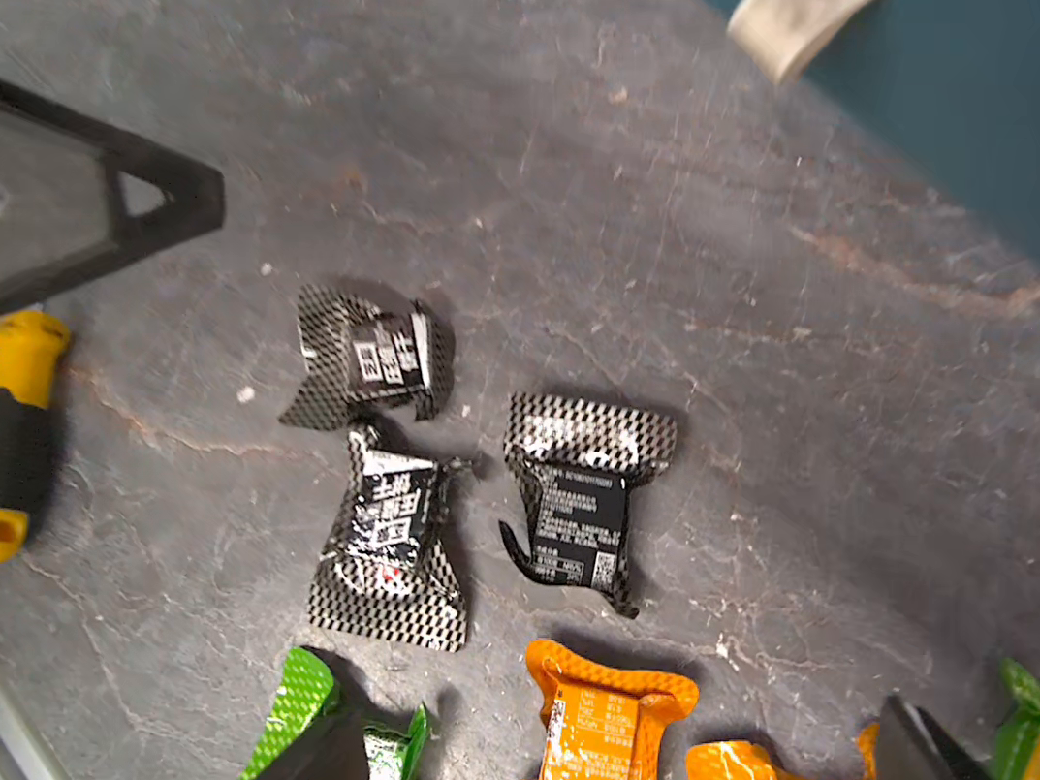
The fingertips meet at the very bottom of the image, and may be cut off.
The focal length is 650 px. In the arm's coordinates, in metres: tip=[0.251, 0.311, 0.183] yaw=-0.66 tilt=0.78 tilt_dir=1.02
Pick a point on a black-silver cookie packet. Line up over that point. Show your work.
Black-silver cookie packet: at (582, 452)
Going straight down, the gripper lands at: (660, 684)
Error right in the picture ≈ -0.031 m
Error up in the picture ≈ 0.084 m
Picture right, in the arm's axes = (cos(yaw), sin(yaw)) = (cos(-0.66), sin(-0.66)) = (0.790, -0.613)
Picture up, in the arm's axes = (-sin(yaw), cos(yaw)) = (0.613, 0.790)
Move = error right · picture right + error up · picture up = -0.031 · (0.790, -0.613) + 0.084 · (0.613, 0.790) = (0.027, 0.085) m
Target = tip + move = (0.251, 0.311) + (0.027, 0.085) = (0.278, 0.396) m
Length of the move = √(0.027² + 0.085²) = 0.089 m
Lined up before the move (within 0.02 m)? 0.089 ≥ 0.02, so no
